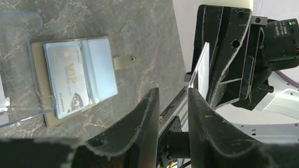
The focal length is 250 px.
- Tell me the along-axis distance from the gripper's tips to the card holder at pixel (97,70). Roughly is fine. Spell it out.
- Sixteen centimetres.
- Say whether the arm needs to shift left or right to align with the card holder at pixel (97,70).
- Left.
